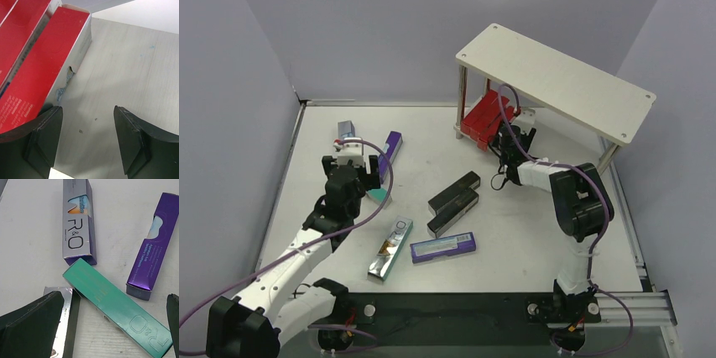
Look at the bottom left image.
In this image, is the teal carton located at column 116, row 306 less than 0.2 m from the tips of the fingers? Format: JSON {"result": true}
What's the distance between the gripper's fingertips and the purple carton located at column 155, row 244? I need it in metres. Format: JSON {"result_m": 0.202}
Could you estimate how far the silver-faced carton located at column 79, row 220 is from the fingertips of the gripper? I need it in metres. Format: JSON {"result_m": 0.259}
